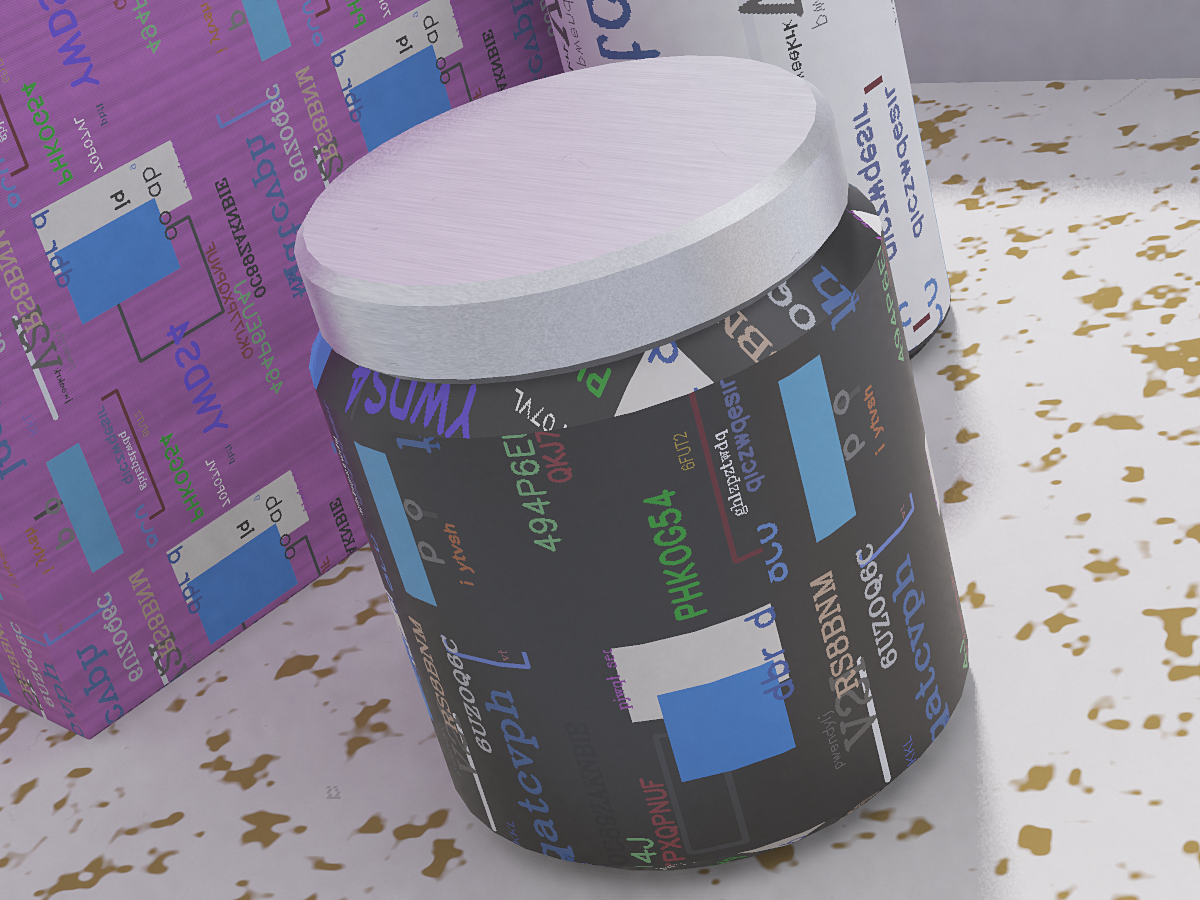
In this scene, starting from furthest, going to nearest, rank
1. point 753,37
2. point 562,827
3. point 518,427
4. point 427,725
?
1. point 753,37
2. point 427,725
3. point 562,827
4. point 518,427

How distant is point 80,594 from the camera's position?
15.79 inches

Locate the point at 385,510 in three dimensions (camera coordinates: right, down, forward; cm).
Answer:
(-3.0, 0.9, 31.7)

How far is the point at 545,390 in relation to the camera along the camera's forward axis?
29.5 cm

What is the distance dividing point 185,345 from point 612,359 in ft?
0.45

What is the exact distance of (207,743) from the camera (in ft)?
1.31

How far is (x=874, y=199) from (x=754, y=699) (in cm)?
14.8

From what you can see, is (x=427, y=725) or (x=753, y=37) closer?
(x=427, y=725)

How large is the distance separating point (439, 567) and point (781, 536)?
1.89 inches

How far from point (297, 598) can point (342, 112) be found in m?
0.09

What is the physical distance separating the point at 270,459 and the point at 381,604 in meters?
0.04

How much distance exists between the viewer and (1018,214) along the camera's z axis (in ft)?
1.66

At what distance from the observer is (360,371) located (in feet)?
1.03

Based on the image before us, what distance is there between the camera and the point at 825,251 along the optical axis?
30.9 centimetres

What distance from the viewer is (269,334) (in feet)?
1.38

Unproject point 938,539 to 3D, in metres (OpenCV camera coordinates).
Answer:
(0.051, 0.013, 0.338)

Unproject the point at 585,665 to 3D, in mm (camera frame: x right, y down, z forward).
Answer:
(-2, 30, 312)

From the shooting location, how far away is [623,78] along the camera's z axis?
344 mm

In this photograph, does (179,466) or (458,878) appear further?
(179,466)

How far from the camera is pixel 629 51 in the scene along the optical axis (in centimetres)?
41.7

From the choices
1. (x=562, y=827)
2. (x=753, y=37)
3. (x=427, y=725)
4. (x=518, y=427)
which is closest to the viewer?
(x=518, y=427)

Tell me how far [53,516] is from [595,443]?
5.48 inches

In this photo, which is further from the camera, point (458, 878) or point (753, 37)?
point (753, 37)
